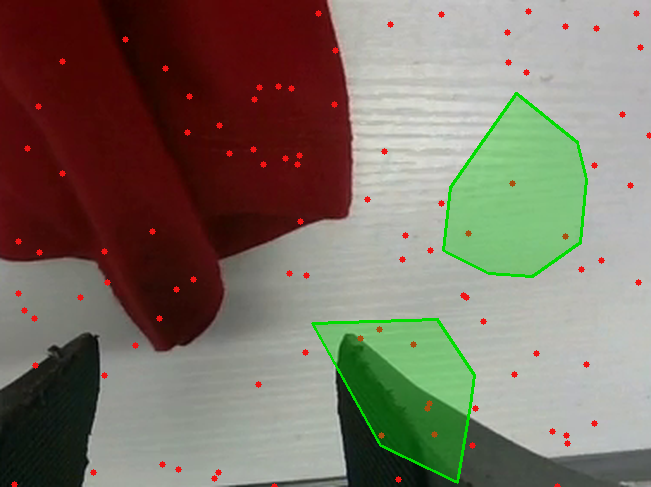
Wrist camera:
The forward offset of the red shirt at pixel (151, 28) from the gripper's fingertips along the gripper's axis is five centimetres.
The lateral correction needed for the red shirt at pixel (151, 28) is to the left.
